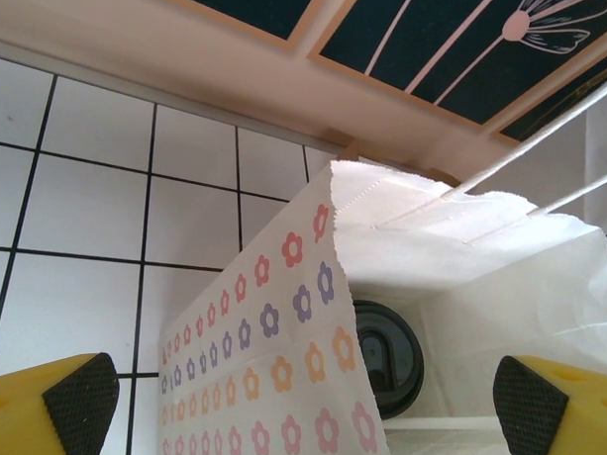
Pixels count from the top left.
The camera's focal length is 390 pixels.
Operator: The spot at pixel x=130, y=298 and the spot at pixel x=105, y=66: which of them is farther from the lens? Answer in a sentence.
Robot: The spot at pixel x=105, y=66 is further away.
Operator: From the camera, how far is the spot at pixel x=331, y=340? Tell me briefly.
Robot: Somewhere near 12.9 cm.
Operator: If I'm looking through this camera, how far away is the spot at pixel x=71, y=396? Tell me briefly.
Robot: Somewhere near 7.8 cm.
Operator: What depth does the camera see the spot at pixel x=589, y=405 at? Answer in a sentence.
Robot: The spot at pixel x=589, y=405 sits about 6.8 cm away.
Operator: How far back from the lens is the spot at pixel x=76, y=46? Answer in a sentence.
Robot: The depth is 41.7 cm.
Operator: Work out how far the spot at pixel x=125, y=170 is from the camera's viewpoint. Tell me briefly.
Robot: Roughly 39.4 cm.
